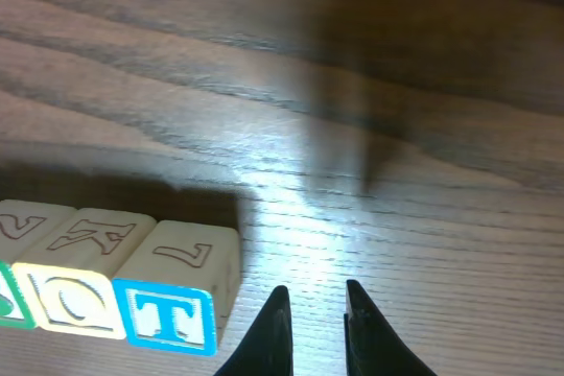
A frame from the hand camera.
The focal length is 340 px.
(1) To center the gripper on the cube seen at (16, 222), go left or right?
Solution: left
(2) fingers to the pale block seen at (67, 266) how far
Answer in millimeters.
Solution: 70 mm
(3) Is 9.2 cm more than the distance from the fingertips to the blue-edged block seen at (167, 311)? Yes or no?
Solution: yes
